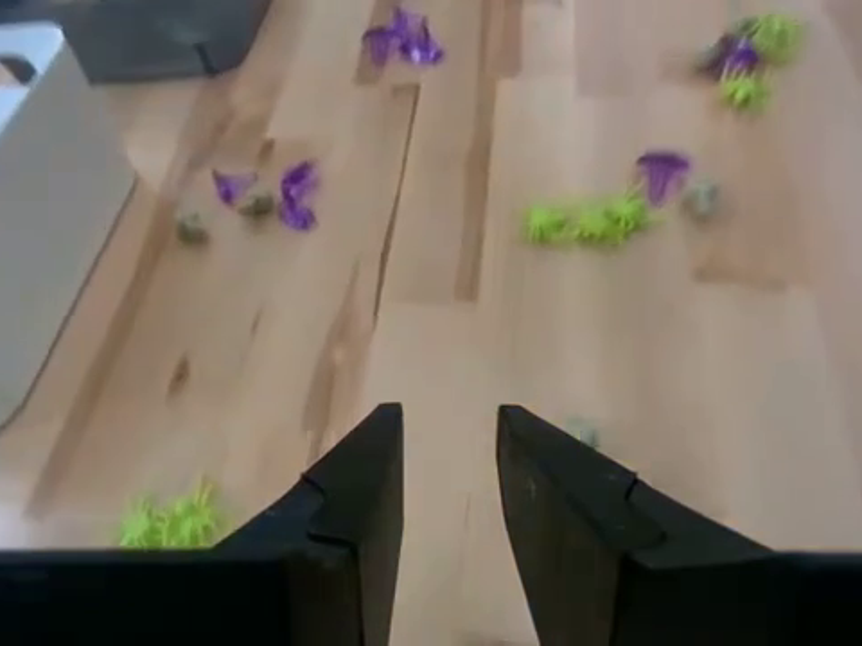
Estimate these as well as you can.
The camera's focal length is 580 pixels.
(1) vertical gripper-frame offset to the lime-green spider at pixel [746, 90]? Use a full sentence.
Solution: The vertical component of the lime-green spider at pixel [746, 90]'s offset from the gripper axis, in the wrist image, is 2.7 in up.
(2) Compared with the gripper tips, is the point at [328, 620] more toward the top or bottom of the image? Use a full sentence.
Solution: The point at [328, 620] is closer to the bottom edge than the gripper tips.
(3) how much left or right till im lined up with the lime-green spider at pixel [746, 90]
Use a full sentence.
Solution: The sideways correction needed to align the end effector with the lime-green spider at pixel [746, 90] is 6.4 in right.
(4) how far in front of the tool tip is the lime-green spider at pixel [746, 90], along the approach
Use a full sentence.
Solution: Moving straight along its axis, the tool tip reaches the level of the lime-green spider at pixel [746, 90] after 8.4 in.
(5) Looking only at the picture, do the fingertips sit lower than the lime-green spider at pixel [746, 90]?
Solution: Yes.
